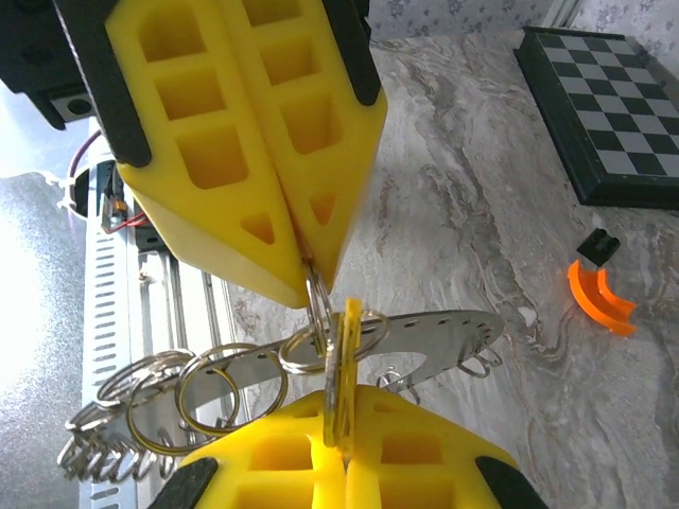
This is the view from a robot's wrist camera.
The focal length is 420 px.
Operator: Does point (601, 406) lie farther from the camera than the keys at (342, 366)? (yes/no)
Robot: Yes.
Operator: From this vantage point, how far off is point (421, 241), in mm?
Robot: 467 mm.
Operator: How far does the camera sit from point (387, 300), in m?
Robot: 0.42 m.
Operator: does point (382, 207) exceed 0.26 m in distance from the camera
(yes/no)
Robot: Yes.
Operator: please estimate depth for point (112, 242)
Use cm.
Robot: 43 cm.
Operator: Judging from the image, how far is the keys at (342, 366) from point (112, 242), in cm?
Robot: 43 cm.
